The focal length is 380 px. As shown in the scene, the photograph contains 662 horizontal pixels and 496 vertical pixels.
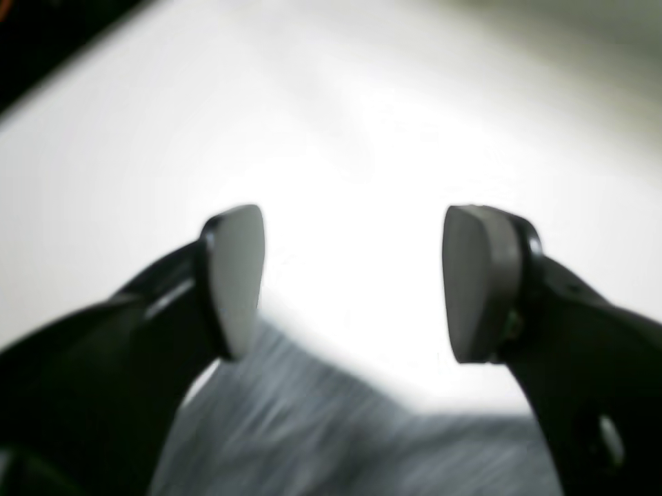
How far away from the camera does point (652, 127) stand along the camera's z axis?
33.1cm

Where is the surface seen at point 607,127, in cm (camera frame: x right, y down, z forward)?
(25.5, -11.1, 32.7)

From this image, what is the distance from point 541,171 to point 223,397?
0.286 metres

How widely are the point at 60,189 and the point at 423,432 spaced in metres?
0.278

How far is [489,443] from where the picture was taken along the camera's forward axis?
18.9 cm

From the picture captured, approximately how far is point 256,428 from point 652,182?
36.0 cm

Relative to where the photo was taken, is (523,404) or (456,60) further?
(456,60)

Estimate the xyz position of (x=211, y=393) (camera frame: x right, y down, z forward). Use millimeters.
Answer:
(-62, 76, 200)

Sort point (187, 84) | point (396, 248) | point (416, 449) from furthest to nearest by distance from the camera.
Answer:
1. point (187, 84)
2. point (396, 248)
3. point (416, 449)

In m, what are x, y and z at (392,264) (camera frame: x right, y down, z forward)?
(0.041, 0.011, 0.247)

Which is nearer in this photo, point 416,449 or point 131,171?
point 416,449

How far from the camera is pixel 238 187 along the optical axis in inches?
10.79

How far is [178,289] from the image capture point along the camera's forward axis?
0.078m

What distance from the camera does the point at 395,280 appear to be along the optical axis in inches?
9.49

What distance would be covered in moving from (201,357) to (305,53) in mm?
333

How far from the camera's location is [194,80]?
325mm

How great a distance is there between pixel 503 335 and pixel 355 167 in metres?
0.224

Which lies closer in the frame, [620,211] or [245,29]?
[620,211]

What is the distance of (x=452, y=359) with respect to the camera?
21.4 cm

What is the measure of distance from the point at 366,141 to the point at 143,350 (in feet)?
0.865

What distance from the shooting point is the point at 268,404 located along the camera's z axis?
196 mm

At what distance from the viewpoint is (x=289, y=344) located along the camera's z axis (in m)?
0.215

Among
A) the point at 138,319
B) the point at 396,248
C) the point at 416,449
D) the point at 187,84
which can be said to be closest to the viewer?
the point at 138,319
